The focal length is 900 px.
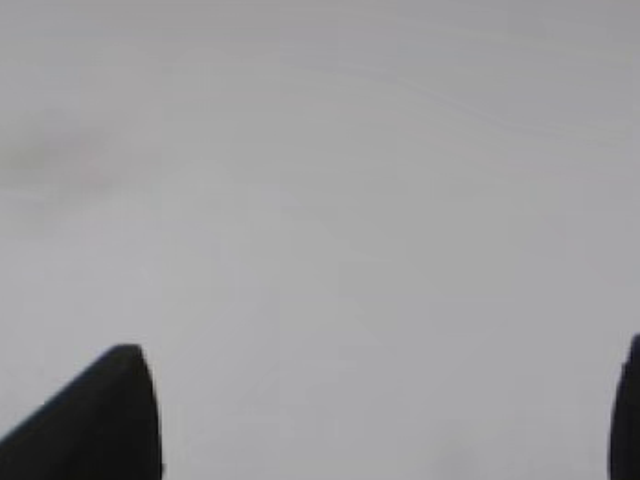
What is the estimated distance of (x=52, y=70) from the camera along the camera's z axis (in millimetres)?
343

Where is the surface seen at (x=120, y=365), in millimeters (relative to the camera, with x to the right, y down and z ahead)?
(-24, 15, 112)

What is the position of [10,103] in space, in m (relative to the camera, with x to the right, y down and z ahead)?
(-0.112, -0.049, 0.340)

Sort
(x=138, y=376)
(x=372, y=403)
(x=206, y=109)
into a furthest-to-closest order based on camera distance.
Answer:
(x=206, y=109)
(x=372, y=403)
(x=138, y=376)

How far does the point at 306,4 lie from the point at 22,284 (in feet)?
0.474

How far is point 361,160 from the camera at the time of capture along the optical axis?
329 millimetres

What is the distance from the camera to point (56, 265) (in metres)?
0.323

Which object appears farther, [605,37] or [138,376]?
[605,37]

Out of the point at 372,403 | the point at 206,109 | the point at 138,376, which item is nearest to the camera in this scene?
the point at 138,376

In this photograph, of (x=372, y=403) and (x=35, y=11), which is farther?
(x=35, y=11)

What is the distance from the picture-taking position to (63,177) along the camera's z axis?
1.088ft

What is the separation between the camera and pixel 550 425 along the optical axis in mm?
299

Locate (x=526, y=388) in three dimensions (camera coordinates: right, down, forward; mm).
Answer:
(70, 51, 303)

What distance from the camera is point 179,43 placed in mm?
344

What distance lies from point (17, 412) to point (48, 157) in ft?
0.294

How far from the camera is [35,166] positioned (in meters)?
0.333

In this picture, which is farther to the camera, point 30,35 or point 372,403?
point 30,35

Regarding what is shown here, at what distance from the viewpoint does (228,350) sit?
312 millimetres

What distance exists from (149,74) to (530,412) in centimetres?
18.4

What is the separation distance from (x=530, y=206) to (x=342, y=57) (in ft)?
0.296

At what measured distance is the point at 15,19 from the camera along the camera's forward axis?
1.145 ft

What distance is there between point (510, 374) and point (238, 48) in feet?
0.513

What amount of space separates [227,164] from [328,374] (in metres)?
0.084
